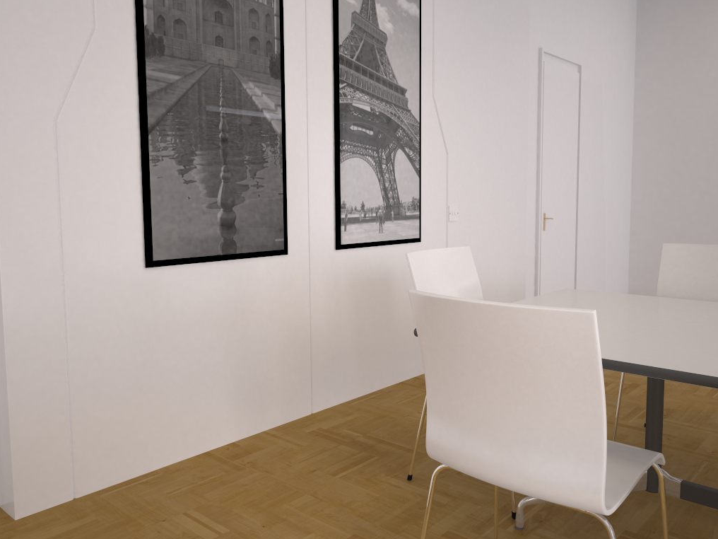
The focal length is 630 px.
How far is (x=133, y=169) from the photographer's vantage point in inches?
100

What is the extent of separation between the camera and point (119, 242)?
2.52 meters

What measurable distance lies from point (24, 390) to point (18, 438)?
174mm

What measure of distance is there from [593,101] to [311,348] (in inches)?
179

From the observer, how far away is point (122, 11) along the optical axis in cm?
246

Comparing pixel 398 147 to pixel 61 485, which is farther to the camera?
pixel 398 147

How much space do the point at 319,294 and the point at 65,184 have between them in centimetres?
145

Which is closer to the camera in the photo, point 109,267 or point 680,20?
point 109,267

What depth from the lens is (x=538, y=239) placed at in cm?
560

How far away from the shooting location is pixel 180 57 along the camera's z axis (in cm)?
264

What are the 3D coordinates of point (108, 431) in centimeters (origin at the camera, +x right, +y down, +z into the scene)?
(-101, 65, 254)

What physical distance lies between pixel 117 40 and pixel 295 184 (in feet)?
3.55

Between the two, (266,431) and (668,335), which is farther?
(266,431)

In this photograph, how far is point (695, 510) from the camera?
2.34m

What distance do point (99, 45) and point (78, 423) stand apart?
146cm

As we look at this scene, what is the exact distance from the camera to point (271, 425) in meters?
3.19

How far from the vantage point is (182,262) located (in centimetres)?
273

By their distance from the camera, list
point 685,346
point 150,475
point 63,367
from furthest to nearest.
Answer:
point 150,475 → point 63,367 → point 685,346

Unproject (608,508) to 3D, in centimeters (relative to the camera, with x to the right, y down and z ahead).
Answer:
(56, 54, 142)

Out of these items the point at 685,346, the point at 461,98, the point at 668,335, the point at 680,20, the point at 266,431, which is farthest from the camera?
the point at 680,20

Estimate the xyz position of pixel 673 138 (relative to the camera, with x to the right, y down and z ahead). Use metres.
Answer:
(3.53, -1.47, 7.01)

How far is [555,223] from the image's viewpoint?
585 cm

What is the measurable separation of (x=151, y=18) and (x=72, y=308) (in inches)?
47.4
